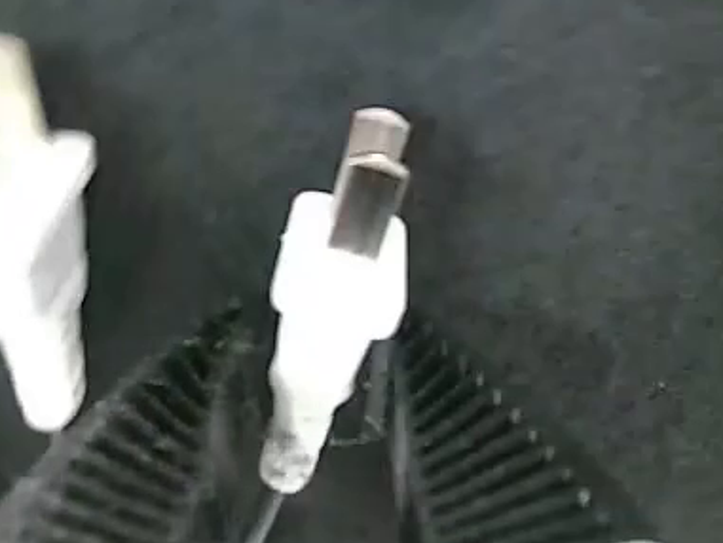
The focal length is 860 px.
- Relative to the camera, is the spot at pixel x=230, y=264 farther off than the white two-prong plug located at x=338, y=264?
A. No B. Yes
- B
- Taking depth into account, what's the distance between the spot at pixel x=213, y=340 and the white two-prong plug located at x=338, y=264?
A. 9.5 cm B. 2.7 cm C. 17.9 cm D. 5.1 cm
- B
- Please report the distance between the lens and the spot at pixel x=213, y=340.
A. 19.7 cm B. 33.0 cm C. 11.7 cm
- C
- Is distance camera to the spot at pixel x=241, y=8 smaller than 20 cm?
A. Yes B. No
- A
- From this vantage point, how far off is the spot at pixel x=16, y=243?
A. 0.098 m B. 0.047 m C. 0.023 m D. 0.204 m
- A
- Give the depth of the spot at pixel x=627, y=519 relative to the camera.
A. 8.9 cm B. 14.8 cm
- A
